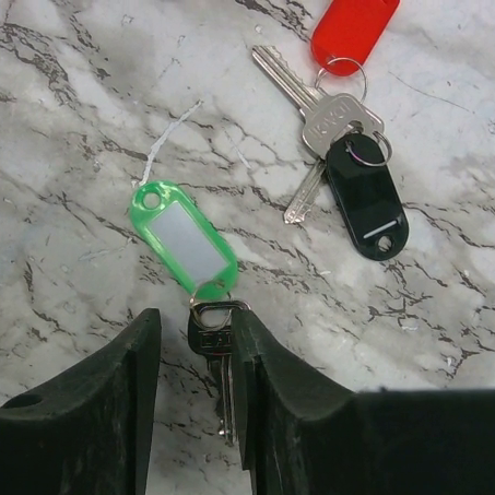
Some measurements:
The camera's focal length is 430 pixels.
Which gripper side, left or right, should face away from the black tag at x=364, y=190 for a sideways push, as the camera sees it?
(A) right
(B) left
(B) left
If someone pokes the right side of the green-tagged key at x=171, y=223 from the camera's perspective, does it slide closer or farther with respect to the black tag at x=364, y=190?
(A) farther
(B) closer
(A) farther
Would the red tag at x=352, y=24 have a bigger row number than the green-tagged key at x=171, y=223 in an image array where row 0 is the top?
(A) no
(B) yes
(A) no
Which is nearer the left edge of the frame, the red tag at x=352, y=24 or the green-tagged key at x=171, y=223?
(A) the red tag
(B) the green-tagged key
(B) the green-tagged key
